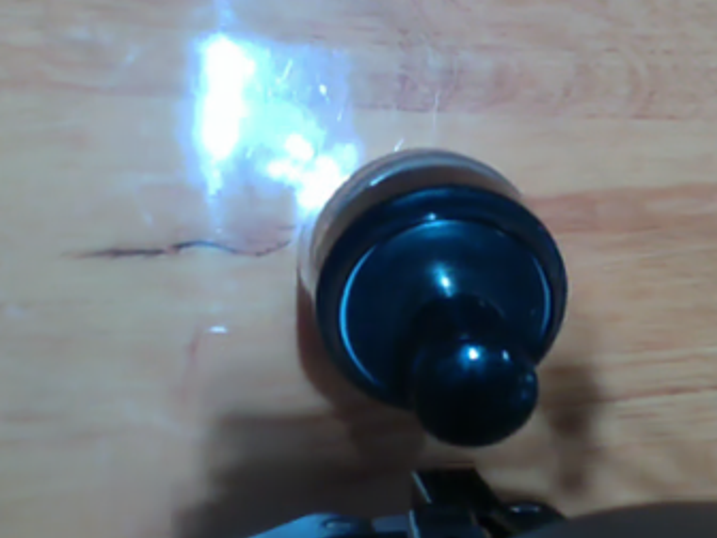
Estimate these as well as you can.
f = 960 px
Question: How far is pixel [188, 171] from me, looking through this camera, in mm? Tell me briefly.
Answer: The z-distance from the camera to pixel [188, 171] is 352 mm.

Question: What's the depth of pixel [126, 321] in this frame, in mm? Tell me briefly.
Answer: Pixel [126, 321] appears at a camera distance of 351 mm.

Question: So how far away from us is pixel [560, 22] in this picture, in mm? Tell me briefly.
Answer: The z-distance from the camera to pixel [560, 22] is 366 mm.

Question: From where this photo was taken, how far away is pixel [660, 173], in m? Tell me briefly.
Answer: The camera sees pixel [660, 173] at a depth of 0.371 m.

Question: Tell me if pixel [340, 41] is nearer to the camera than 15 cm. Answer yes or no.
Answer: No.

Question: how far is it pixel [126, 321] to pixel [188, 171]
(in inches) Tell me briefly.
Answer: The actual distance between pixel [126, 321] and pixel [188, 171] is close to 2.4 in.

